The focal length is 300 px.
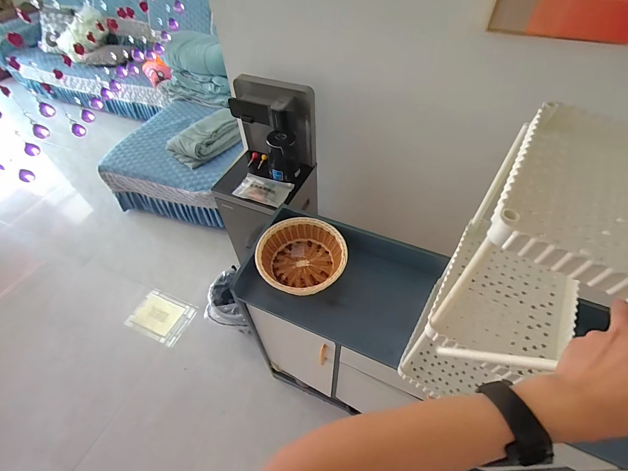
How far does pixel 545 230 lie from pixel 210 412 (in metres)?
1.61

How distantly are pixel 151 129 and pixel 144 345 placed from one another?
5.281ft

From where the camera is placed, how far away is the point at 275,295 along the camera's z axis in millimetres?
853

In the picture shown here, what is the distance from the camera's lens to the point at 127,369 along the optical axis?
1.62m

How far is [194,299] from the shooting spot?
6.244 feet

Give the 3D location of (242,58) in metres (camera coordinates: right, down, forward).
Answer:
(-0.313, -0.772, 1.325)

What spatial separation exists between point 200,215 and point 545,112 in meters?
2.02

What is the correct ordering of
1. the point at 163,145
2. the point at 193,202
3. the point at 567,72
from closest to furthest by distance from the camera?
the point at 567,72 < the point at 193,202 < the point at 163,145

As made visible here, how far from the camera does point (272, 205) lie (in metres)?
1.13

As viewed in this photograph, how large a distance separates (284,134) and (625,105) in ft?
3.55

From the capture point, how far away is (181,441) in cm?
141.0

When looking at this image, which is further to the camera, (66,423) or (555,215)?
(66,423)

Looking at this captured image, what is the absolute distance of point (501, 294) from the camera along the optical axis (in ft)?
1.80

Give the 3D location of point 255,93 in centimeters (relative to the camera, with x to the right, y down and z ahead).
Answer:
(-23.4, -56.8, 121.7)

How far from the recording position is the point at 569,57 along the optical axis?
1.00 m

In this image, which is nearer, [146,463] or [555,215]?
[555,215]

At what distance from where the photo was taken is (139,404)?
59.50 inches

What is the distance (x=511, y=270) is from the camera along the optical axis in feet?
1.92

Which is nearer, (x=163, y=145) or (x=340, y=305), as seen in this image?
(x=340, y=305)

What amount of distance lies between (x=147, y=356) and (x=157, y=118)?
1.88m

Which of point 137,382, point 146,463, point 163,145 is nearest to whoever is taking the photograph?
point 146,463

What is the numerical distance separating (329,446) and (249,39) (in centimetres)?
147.7

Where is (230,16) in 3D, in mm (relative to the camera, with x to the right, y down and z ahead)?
(-333, -870, 1208)
